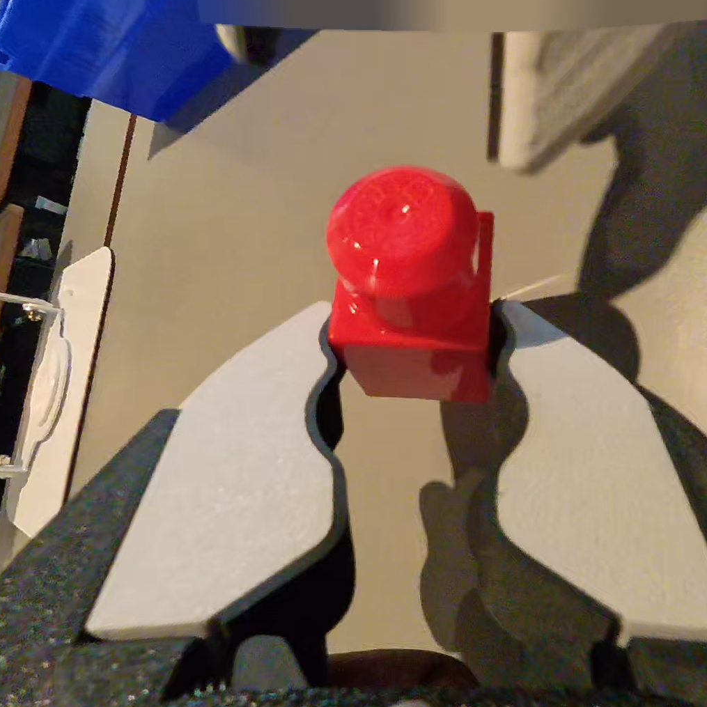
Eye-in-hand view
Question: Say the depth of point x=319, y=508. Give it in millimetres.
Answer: 77 mm.

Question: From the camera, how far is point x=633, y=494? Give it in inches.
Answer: 3.0 in.

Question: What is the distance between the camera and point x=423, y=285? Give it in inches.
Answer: 3.6 in.

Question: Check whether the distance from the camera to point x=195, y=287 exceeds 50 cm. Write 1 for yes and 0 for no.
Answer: 0

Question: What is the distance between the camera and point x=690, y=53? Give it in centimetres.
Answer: 12.5 cm.

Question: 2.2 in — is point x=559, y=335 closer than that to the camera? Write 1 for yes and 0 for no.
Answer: 0

